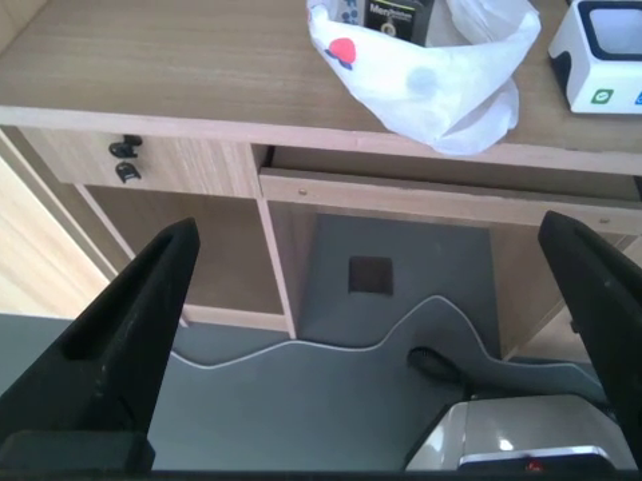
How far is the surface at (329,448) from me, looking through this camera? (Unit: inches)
37.5 in

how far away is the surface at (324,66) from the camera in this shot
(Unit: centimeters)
53.6 cm

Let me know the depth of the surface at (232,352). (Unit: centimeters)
108.1 cm

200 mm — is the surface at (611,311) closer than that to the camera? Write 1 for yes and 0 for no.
1

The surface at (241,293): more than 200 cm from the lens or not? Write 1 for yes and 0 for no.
0

